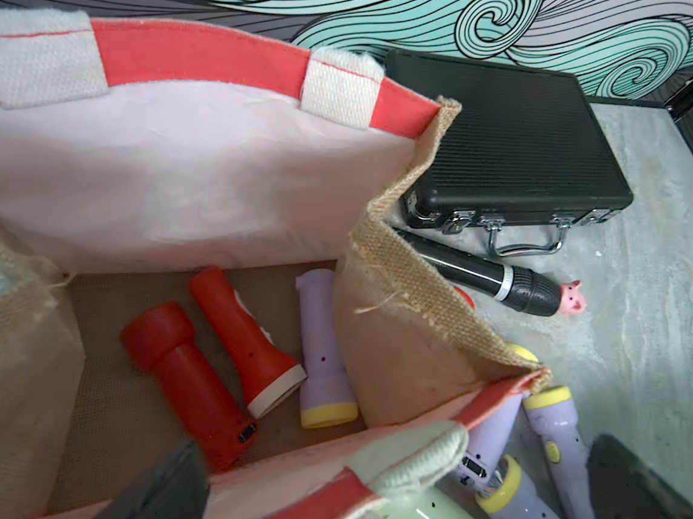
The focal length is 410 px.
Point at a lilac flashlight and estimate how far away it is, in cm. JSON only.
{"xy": [327, 396], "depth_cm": 31.5}
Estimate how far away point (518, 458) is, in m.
0.388
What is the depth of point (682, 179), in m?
0.674
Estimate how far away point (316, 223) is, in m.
0.330
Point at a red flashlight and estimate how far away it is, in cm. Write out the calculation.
Pixel: (157, 338)
Opposite edges: (143, 313), (238, 456)
Span in the image = √((238 - 143)² + (456 - 313)²) = 172 px
True span ≈ 12.0 cm
Distance = focal length · true span / span in the image = 410 · 12.0 / 172 = 28.6 cm
